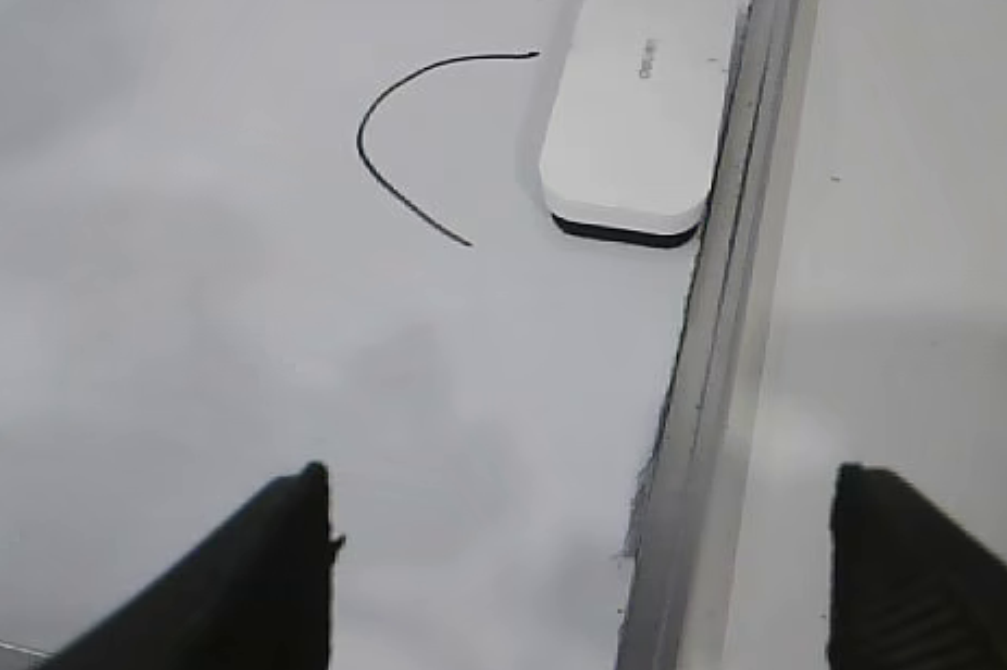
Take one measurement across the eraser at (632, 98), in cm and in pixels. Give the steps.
Actual size ≈ 6.2 cm
Edge pixels: (559, 85), (723, 116)
Apparent size = √((723 - 559)² + (116 - 85)²) = 167 px
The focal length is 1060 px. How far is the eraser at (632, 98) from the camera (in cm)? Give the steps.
Depth = focal length × actual size / apparent size = 1060 × 6.2 / 167 = 39.4 cm
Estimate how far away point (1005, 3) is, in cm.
48.6
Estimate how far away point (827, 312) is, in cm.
38.5
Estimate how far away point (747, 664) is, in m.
0.31
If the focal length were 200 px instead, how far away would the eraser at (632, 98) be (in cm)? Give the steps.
Depth = focal length × actual size / apparent size = 200 × 6.2 / 167 = 7.4 cm
